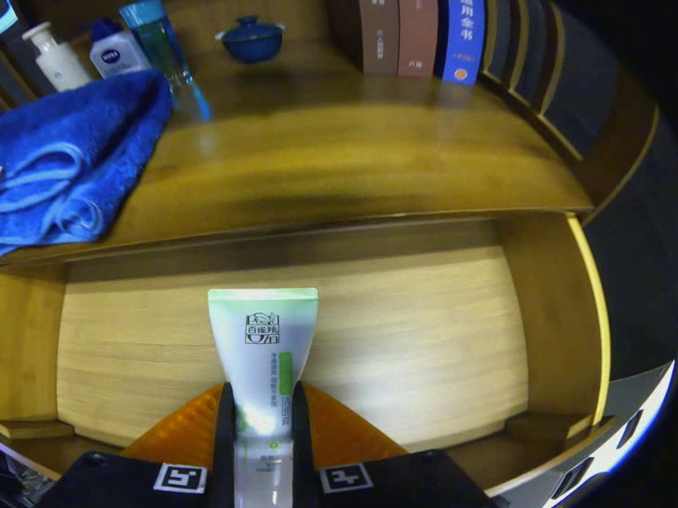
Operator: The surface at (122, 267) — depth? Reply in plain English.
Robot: Depth: 26 cm.
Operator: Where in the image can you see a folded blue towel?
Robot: (55, 165)
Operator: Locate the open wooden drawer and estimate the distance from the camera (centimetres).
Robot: (408, 341), 24 cm
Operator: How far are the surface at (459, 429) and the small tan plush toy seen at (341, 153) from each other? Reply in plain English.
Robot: I can't see the small tan plush toy here.
